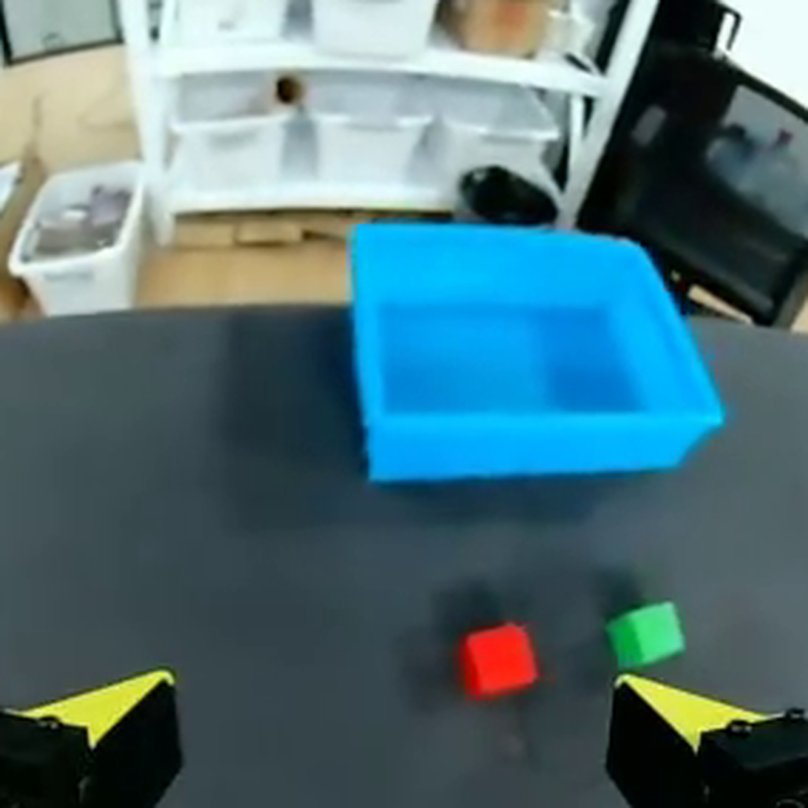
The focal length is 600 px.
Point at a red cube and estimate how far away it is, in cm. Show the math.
Pixel: (500, 661)
Edges: (461, 669), (533, 653)
Span in the image = sqrt((533 - 461)**2 + (669 - 653)**2) = 74 px
True span ~ 3.8 cm
Depth = focal length * true span / span in the image = 600 * 3.8 / 74 = 30.8 cm
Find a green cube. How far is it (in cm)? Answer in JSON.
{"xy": [644, 630], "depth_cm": 31.0}
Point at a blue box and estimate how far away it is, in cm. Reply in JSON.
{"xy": [548, 443], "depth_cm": 34.5}
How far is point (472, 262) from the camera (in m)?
0.416
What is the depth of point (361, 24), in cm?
98.4
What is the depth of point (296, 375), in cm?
40.1
